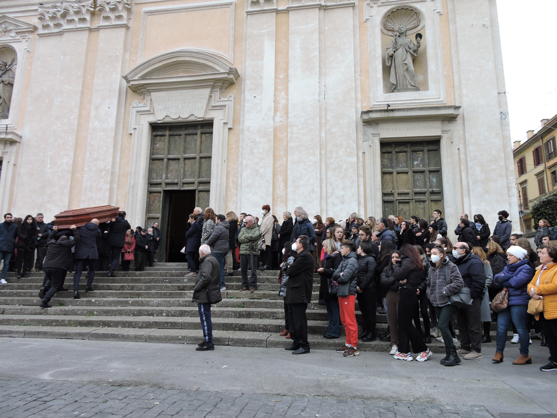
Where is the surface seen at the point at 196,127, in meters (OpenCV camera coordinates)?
(-2.78, -2.77, 14.19)

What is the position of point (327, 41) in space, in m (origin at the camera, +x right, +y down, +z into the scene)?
(1.62, -5.50, 13.60)

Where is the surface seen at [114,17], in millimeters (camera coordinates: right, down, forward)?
(-5894, -6888, 14914)

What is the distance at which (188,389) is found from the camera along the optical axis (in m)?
4.57

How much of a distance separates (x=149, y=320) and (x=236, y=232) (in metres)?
3.08

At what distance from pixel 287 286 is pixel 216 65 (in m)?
9.63

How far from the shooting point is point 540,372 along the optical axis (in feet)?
17.3

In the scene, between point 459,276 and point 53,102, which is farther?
point 53,102

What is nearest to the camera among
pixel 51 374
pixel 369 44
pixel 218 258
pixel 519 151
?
pixel 51 374

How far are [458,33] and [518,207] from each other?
5.62 m

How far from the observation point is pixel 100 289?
9.77 m

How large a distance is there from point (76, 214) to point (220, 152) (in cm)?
470

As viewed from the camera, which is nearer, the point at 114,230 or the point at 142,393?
the point at 142,393

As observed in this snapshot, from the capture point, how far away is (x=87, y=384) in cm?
478

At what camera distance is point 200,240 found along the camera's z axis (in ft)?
33.1

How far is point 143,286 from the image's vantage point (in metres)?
9.64

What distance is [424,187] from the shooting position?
41.2 ft

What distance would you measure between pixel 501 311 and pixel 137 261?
8637 mm

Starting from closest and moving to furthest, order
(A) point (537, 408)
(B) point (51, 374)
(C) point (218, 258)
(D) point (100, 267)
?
(A) point (537, 408) < (B) point (51, 374) < (C) point (218, 258) < (D) point (100, 267)

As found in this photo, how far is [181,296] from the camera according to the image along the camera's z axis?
9.05 m

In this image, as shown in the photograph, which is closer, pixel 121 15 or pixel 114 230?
pixel 114 230

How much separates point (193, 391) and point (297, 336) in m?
2.14

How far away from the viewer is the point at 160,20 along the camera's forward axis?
48.8ft
